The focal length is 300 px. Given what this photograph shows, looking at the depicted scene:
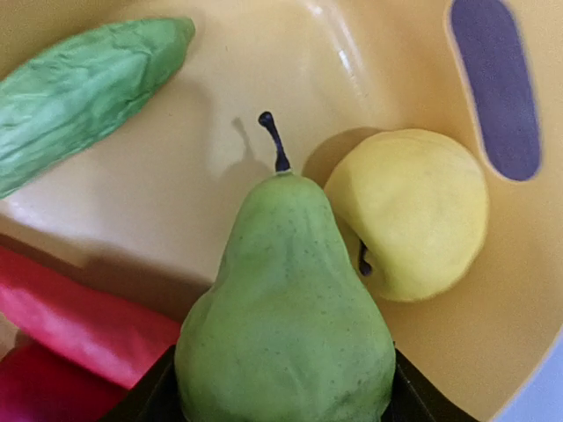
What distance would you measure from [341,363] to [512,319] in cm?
9.8

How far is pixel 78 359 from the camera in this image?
0.304 feet

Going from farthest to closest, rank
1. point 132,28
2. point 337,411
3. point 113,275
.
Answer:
point 113,275 → point 132,28 → point 337,411

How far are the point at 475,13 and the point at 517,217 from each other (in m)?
0.09

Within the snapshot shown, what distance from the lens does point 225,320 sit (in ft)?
0.22

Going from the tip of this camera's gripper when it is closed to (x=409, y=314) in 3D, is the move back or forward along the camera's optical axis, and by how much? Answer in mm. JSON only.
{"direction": "forward", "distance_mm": 42}

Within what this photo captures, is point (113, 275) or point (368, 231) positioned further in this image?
point (113, 275)

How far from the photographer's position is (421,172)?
0.10 metres

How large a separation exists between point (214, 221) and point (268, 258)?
71mm

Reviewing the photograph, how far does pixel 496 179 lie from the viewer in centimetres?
11.0

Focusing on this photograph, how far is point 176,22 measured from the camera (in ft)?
0.32

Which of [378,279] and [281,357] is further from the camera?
[378,279]

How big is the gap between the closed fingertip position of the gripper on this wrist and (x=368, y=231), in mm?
55

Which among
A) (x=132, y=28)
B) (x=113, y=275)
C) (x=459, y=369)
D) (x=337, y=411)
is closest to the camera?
(x=337, y=411)

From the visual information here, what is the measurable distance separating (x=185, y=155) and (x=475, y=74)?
128 millimetres

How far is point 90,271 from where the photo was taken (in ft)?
0.40

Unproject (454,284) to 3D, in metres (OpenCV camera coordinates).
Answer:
(0.084, 0.038, 0.130)

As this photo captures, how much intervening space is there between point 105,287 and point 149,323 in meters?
0.04

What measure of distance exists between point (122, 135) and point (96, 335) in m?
0.09

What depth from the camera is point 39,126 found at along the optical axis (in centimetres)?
7.2

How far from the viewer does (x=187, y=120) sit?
122 mm

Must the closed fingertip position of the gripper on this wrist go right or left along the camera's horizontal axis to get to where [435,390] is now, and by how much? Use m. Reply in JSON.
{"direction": "right", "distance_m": 0.037}

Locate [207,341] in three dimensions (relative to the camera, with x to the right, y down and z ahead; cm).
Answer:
(-1.9, 3.2, 6.5)

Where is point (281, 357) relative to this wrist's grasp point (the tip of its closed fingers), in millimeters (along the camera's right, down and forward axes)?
(-3, -22, -32)

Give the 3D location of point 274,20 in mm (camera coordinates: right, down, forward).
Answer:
(-5, -89, 122)

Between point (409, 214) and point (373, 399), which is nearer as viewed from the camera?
point (373, 399)

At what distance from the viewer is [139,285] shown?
0.13 metres
